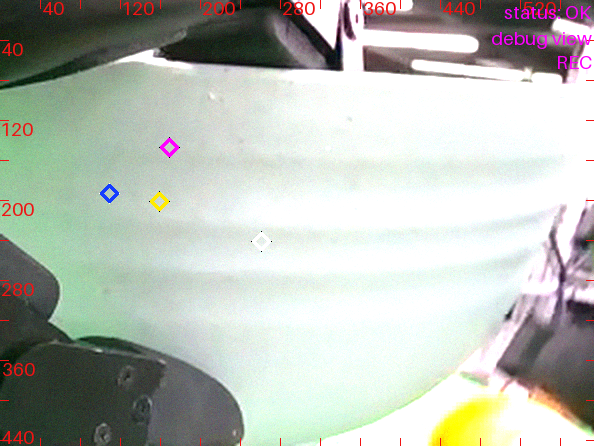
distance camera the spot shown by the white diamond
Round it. 6 in
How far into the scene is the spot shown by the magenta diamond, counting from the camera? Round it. 5 in
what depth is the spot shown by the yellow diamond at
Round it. 5 in
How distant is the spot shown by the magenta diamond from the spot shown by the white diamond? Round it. 1 in
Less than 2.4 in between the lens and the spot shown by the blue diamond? Nope
